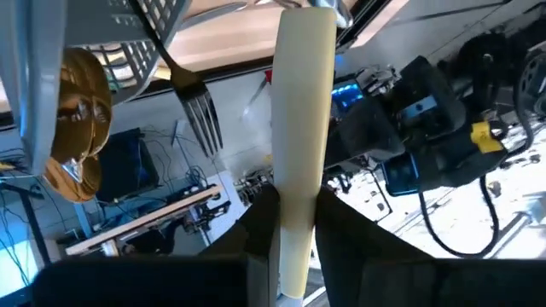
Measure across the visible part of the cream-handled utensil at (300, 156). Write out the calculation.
Physical span ≈ 1.8 cm
Edge pixels: (272, 155), (324, 158)
Apparent span = √((324 − 272)² + (158 − 155)²) = 52 px
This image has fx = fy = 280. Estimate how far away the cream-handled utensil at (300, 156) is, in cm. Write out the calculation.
Depth = focal length × physical span / apparent span = 280 × 1.8 / 52 = 9.7 cm
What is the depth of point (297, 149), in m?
0.092
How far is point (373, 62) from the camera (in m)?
3.640
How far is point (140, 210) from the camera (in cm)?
254.7
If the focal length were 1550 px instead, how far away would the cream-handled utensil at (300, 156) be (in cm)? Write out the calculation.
Depth = focal length × physical span / apparent span = 1550 × 1.8 / 52 = 53.7 cm
